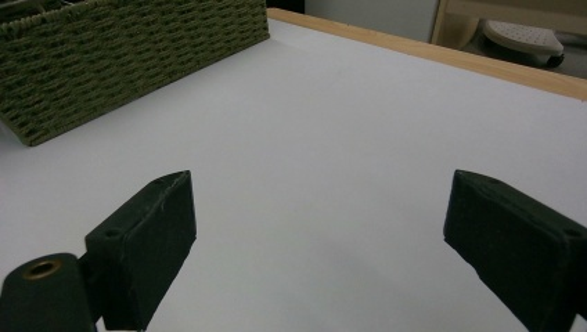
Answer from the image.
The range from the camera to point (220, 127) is 34 cm.
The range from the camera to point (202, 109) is 37 cm.
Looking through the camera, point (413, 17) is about 136 cm away.
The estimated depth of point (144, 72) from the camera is 39 cm.
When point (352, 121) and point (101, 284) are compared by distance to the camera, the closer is point (101, 284).
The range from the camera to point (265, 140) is 32 cm.
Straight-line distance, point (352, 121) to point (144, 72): 28 cm.
